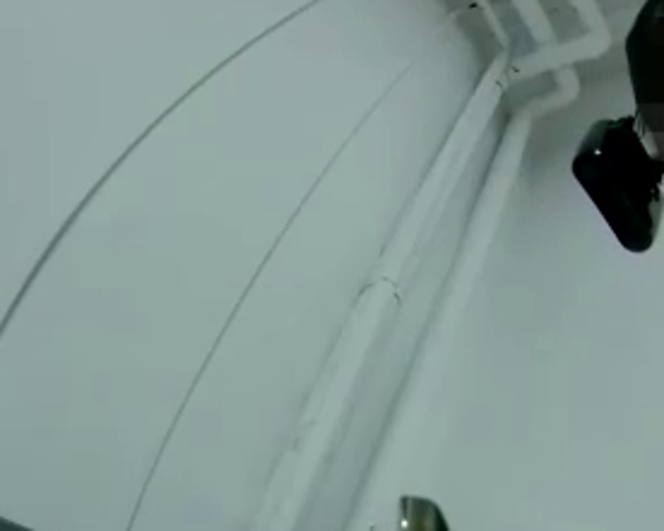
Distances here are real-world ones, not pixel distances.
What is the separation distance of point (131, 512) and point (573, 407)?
89.6cm

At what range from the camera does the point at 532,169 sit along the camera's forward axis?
1.430 m

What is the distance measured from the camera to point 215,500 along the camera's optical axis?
0.538 m

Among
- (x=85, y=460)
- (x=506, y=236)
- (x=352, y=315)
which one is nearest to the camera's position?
(x=85, y=460)

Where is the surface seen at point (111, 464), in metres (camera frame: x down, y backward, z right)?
(0.282, -0.475, -0.360)

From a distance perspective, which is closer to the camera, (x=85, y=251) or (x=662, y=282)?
(x=85, y=251)

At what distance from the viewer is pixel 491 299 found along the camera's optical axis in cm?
102.9

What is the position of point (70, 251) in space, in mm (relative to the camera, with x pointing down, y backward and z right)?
(-47, -532, -399)

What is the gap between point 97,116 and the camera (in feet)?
1.948

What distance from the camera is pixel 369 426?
73.6 centimetres

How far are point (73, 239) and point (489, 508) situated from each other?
2.987ft

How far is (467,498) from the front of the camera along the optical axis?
62.7cm

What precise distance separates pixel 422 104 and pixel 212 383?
0.937 metres

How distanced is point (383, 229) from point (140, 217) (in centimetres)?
51.9

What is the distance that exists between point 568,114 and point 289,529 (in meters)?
2.032

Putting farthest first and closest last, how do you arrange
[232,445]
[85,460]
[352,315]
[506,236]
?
[506,236], [352,315], [232,445], [85,460]

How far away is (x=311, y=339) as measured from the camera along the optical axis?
0.725m

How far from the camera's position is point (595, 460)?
1.740 feet

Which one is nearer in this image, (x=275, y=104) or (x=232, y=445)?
(x=232, y=445)

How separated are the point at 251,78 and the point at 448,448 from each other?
925mm

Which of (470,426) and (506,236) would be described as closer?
(470,426)

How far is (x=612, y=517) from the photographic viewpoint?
43.2 centimetres

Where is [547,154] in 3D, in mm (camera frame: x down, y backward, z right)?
(-519, -1444, 870)
